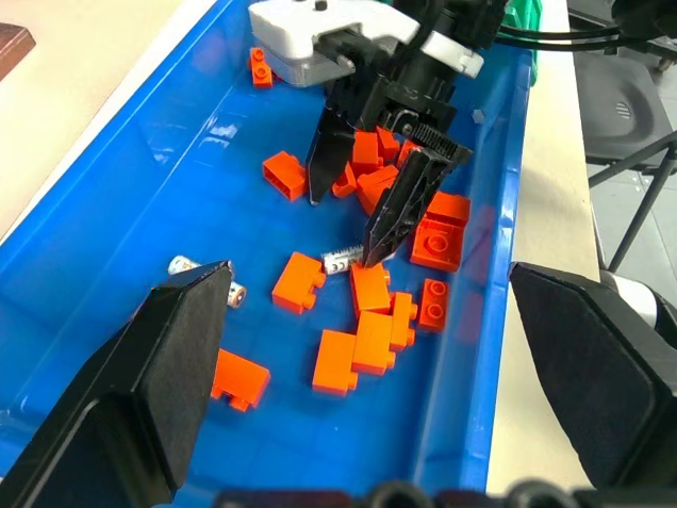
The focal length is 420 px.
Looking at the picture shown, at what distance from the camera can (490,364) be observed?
17.2 centimetres

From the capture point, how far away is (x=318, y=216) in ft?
0.883

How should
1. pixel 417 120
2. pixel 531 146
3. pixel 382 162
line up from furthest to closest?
pixel 531 146 → pixel 382 162 → pixel 417 120

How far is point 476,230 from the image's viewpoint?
0.785 ft

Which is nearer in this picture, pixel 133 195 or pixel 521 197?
pixel 133 195

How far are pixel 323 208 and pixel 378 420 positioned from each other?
0.133 meters

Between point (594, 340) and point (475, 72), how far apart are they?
6.29 inches

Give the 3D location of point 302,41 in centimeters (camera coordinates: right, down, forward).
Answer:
(-1.4, -8.3, 16.3)

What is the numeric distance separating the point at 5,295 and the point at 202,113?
0.175 meters

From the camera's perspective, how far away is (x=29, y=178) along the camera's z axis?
267mm

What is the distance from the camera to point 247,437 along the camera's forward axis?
20.0cm

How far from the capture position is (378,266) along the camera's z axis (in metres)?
0.241

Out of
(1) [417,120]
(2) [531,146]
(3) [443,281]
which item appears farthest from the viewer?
(2) [531,146]

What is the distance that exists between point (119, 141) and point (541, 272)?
22.2 centimetres

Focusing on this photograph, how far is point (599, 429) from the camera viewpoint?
68 mm

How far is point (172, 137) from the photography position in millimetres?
272

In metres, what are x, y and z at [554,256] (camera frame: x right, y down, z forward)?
(0.143, 0.001, 0.277)

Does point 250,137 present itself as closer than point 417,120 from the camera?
No

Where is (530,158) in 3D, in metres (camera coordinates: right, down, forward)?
(0.148, -0.074, 0.321)

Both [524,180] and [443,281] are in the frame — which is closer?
[443,281]

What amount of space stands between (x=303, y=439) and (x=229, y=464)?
0.119 ft

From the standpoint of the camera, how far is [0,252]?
0.180 meters

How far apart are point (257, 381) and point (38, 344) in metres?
0.111
